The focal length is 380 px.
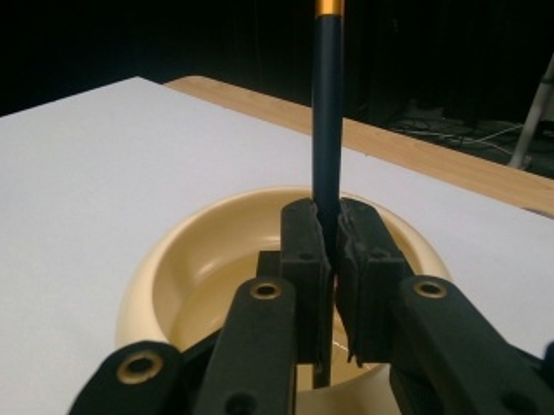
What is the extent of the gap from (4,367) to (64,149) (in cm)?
25.3

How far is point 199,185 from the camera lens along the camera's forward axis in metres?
0.331

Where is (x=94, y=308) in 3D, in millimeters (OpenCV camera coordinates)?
(-109, 60, 229)

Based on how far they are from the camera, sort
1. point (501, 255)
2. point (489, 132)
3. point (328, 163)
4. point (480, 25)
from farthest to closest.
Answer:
point (489, 132), point (480, 25), point (501, 255), point (328, 163)

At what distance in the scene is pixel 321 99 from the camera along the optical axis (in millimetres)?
101

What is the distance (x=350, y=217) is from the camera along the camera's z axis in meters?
0.100

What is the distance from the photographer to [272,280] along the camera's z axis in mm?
75

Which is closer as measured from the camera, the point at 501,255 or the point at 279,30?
the point at 501,255

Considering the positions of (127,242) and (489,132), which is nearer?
(127,242)

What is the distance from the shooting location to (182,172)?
1.147ft

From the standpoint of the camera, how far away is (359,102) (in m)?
1.530

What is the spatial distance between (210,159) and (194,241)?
240 millimetres

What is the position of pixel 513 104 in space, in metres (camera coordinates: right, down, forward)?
(1.123, -0.490, 1.728)

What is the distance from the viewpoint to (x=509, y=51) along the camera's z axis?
1.617 metres

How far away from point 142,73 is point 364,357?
4.072 ft

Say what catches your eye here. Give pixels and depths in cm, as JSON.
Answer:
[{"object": "slim black stick", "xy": [326, 111], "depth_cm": 10.1}]

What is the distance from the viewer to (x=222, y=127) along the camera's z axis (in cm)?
42.1

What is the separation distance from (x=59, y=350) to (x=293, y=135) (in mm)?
281
